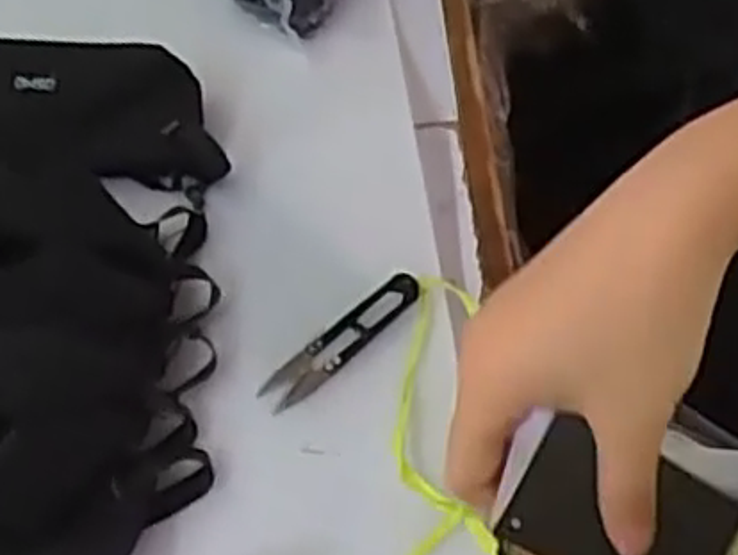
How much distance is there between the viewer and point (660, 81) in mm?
1003

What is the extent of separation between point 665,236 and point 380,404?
0.285m

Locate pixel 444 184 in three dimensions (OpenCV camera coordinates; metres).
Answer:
(0.046, -0.057, 0.691)

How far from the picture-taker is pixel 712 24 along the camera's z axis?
3.309ft

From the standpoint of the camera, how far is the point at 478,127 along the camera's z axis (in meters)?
0.723

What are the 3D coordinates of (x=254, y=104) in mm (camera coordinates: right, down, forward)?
(-71, -108, 711)

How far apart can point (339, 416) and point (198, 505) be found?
0.270 feet

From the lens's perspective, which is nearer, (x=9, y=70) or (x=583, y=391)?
(x=583, y=391)

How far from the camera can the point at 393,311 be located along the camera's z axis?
2.028 ft

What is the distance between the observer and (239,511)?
1.879 ft

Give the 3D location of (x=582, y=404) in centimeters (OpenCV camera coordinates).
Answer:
(6.4, 3.8, 34.1)

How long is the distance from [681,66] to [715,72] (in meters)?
0.031

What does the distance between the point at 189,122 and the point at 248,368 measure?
0.158 meters

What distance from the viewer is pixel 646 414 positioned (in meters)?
0.342

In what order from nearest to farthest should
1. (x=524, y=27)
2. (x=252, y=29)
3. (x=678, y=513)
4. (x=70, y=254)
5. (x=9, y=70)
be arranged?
(x=678, y=513) → (x=70, y=254) → (x=9, y=70) → (x=252, y=29) → (x=524, y=27)

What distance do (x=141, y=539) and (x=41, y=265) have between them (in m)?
0.143

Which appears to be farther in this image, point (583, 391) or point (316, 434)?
point (316, 434)

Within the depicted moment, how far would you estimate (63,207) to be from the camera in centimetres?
58.9

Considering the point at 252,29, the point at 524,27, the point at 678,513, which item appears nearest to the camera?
the point at 678,513

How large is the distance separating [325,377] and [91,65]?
24.8 cm

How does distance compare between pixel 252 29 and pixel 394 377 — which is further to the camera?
pixel 252 29

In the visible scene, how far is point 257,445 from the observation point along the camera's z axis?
1.929ft

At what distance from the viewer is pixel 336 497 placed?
0.572m
